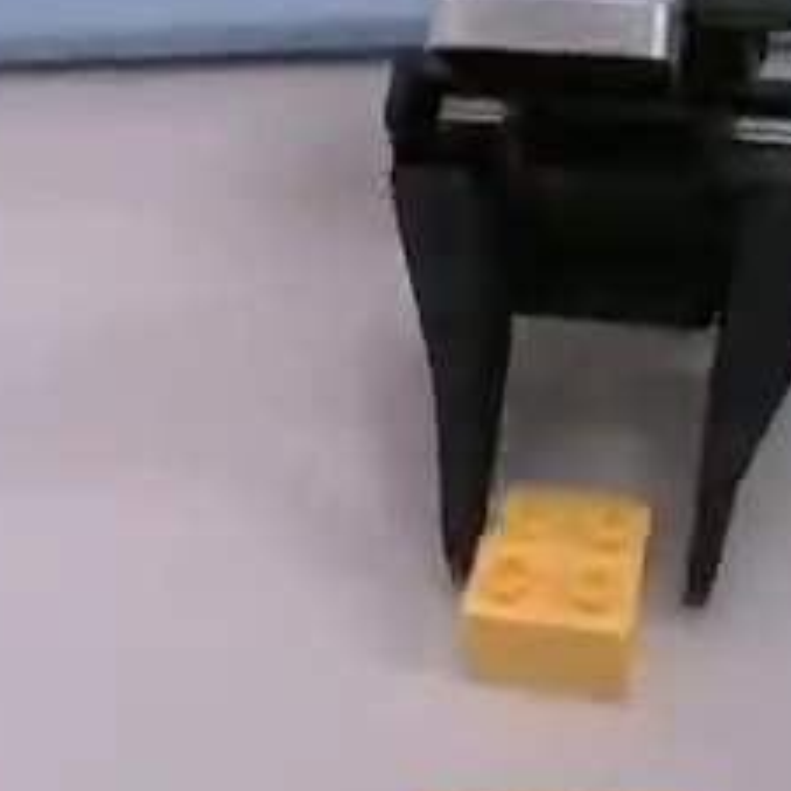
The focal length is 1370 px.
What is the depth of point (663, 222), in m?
0.28
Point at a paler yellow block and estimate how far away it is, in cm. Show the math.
Position in the image: (558, 589)
Endpoints: (541, 686), (566, 492)
Size in pixels = sqrt((566 - 541)^2 + (686 - 492)^2) = 196 px
True size ≈ 3.8 cm
Distance = focal length * true size / size in pixels = 1370 * 3.8 / 196 = 26.6 cm
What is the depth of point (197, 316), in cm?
36.2
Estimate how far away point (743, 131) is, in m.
0.27
